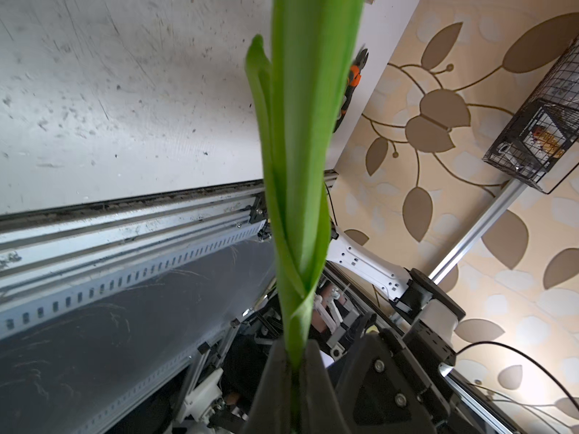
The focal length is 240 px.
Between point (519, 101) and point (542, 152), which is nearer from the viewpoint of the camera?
point (542, 152)

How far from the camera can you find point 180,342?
1.938 feet

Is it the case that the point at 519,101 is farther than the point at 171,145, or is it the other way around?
the point at 519,101

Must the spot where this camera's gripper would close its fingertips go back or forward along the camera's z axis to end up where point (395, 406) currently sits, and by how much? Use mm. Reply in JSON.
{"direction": "forward", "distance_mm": 46}

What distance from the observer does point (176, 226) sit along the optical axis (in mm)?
358

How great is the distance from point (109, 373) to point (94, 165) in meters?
0.39

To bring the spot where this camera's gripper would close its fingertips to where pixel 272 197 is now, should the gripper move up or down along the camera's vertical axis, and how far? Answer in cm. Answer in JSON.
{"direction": "up", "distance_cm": 5.6}

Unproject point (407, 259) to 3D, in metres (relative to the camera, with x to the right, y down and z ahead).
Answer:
(0.370, 0.125, 0.750)

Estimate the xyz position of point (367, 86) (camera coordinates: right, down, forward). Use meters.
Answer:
(0.194, -0.302, 0.591)

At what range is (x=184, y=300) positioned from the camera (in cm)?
49.1

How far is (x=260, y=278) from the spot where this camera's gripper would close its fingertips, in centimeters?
71.2

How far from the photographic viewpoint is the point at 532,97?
0.45 m

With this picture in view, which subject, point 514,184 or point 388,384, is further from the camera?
point 514,184

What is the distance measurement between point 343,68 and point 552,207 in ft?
2.52

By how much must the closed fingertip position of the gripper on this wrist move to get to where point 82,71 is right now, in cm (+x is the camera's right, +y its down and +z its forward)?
(-15.9, -15.4, 9.2)

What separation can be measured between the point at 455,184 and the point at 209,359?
0.92 metres

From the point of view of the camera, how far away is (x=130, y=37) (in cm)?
19.7

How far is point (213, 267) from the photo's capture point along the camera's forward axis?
19.92 inches

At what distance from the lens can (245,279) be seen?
0.69m

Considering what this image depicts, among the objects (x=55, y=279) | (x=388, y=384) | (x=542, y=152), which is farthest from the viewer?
(x=542, y=152)

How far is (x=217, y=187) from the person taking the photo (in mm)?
398

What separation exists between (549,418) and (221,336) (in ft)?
3.06

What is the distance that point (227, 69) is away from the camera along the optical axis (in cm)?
27.7

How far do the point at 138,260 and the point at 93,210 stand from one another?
0.319 feet

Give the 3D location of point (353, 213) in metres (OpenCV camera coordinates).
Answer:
(0.219, -0.012, 0.823)

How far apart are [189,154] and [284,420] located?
300mm

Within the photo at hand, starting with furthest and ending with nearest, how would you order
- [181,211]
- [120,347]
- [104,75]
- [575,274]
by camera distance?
1. [575,274]
2. [120,347]
3. [181,211]
4. [104,75]
